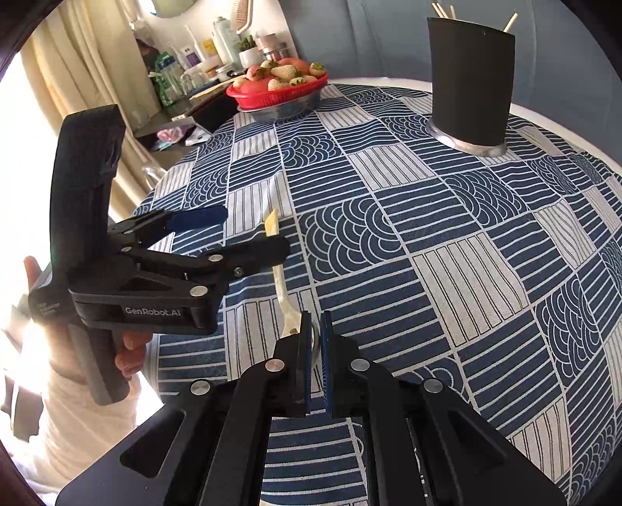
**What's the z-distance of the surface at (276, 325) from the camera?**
The camera is 15.9 cm from the surface at (276, 325).

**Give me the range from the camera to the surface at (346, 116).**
It's roughly 32.1 cm from the lens.

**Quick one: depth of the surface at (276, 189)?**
24.4 cm from the camera.

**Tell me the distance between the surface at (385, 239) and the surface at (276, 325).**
Somewhere around 10.3 cm.

